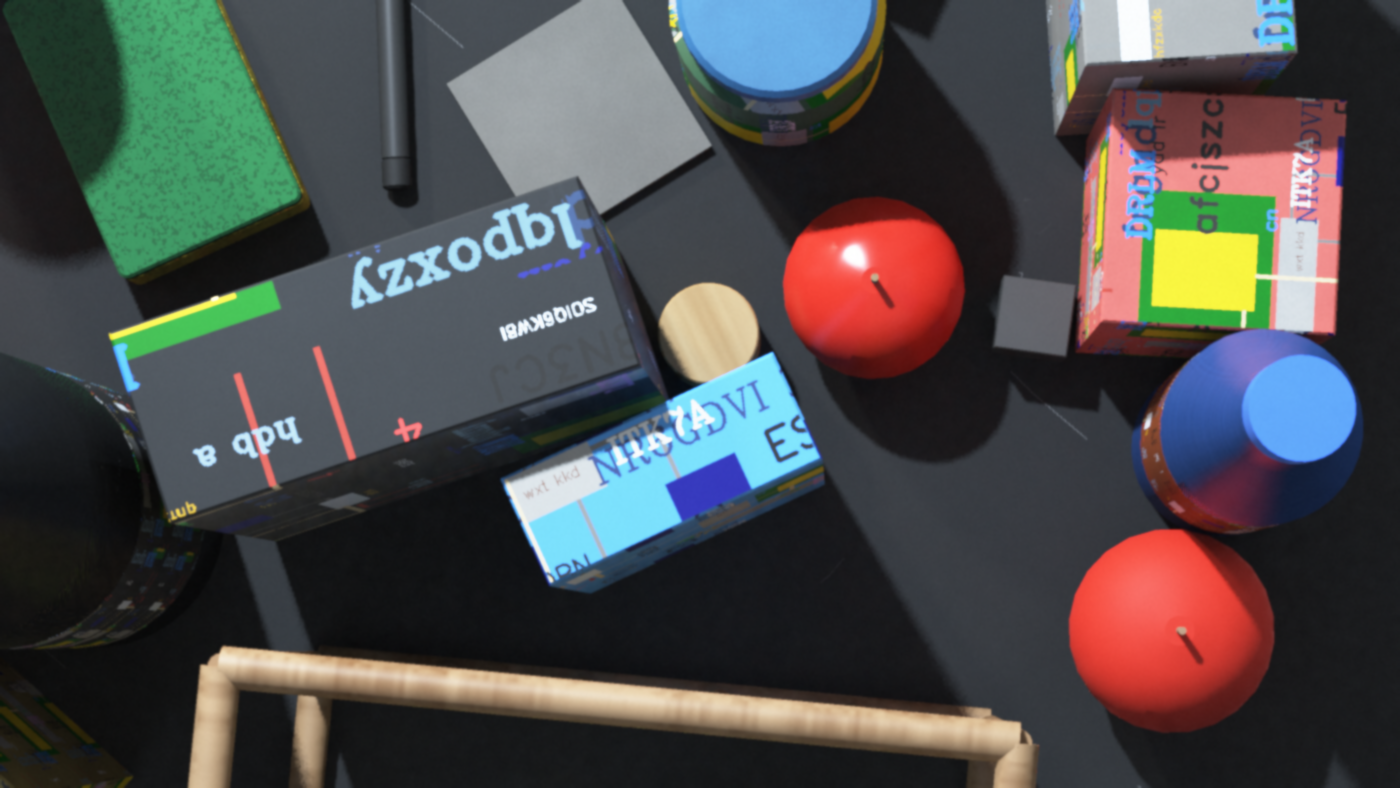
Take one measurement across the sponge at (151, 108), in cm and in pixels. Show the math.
Actual size: about 7.0 cm
Endpoints: (63, 148), (249, 65)
Size in the image = sqrt((249 - 63)^2 + (148 - 65)^2) = 204 px
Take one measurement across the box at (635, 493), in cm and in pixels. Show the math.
Actual size: about 8.8 cm
Endpoints: (530, 543), (802, 416)
Size in the image = sqrt((802 - 530)^2 + (543 - 416)^2) = 300 px
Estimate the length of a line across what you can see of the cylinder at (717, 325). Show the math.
Actual size: about 3.4 cm
Endpoints: (661, 351), (752, 309)
Size in the image = sqrt((752 - 661)^2 + (351 - 309)^2) = 100 px
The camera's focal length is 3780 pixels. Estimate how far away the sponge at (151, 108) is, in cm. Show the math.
Distance from the camera = focal length * actual size / size in the image = 3780 * 7.0 / 204 = 129.7 cm
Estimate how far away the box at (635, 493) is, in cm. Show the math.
Distance from the camera = focal length * actual size / size in the image = 3780 * 8.8 / 300 = 110.9 cm
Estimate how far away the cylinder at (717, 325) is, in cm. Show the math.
Distance from the camera = focal length * actual size / size in the image = 3780 * 3.4 / 100 = 128.5 cm
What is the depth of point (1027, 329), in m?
1.274
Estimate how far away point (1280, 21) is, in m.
1.141
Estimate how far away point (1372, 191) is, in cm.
129.7
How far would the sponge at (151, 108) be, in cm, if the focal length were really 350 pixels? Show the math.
Distance from the camera = focal length * actual size / size in the image = 350 * 7.0 / 204 = 12.0 cm
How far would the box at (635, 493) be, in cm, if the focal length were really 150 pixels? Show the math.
Distance from the camera = focal length * actual size / size in the image = 150 * 8.8 / 300 = 4.4 cm
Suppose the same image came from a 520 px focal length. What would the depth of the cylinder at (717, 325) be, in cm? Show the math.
Distance from the camera = focal length * actual size / size in the image = 520 * 3.4 / 100 = 17.7 cm
